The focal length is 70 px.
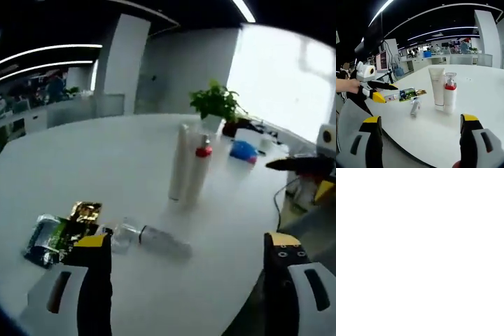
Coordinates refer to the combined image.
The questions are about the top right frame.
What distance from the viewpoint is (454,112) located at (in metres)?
0.27

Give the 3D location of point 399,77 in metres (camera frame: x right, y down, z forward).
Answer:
(-1.040, -0.306, 3.572)

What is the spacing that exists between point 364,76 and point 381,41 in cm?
44.3

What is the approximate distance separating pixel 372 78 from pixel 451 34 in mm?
6598

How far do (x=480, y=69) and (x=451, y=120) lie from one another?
0.81 metres

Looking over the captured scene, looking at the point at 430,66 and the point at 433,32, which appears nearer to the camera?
the point at 430,66

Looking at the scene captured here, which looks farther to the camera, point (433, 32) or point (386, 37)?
point (433, 32)

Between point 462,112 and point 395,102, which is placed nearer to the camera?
point 462,112

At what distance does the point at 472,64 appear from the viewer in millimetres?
931

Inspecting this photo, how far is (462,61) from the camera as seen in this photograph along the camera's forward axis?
1045mm

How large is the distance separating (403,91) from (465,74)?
57.1 centimetres

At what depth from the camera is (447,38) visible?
5.00 meters

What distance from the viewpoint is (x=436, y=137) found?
18.9cm

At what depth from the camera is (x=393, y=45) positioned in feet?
14.11

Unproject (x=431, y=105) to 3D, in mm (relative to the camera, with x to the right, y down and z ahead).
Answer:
(58, 104, 350)

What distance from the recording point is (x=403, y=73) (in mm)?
3799

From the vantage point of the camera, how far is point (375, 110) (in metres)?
0.37

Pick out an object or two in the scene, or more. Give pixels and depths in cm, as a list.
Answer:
- tube (437,86): 25.9 cm
